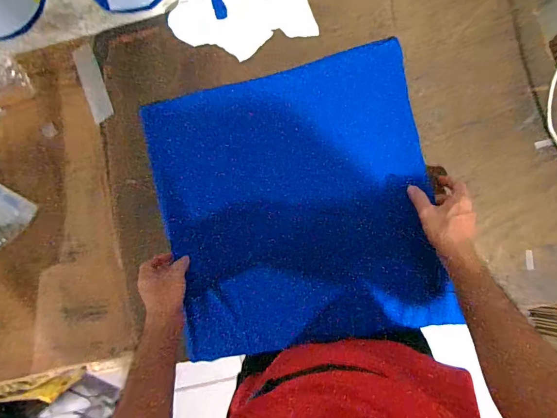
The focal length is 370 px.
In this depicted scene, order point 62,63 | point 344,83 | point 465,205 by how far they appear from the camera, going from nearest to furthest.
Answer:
point 465,205 → point 344,83 → point 62,63

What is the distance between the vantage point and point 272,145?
0.673 meters

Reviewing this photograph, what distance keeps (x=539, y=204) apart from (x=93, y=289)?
2.557 ft

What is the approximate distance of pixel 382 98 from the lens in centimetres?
63.8

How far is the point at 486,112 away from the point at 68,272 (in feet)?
2.563

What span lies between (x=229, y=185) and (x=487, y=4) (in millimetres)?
551

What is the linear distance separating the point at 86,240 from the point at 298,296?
0.395 m

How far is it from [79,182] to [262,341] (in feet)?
1.452

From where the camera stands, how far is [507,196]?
0.571m

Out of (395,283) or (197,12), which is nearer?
(395,283)

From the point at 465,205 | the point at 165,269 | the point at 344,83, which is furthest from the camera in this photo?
the point at 344,83

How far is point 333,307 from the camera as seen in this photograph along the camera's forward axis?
24.80 inches

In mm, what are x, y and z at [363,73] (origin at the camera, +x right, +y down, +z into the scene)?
(155, -243, 651)

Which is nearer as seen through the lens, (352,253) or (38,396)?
(352,253)

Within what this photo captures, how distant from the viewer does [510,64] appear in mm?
599

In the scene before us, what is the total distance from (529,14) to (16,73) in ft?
2.991

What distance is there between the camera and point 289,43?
0.669 m

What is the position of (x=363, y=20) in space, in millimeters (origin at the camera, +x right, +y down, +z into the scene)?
(152, -333, 642)

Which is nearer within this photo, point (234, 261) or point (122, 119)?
point (234, 261)

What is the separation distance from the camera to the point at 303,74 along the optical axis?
26.58 inches

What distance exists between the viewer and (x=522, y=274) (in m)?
0.558

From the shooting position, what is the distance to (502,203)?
570 millimetres

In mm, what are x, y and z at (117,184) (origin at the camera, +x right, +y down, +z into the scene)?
(-287, -43, 686)
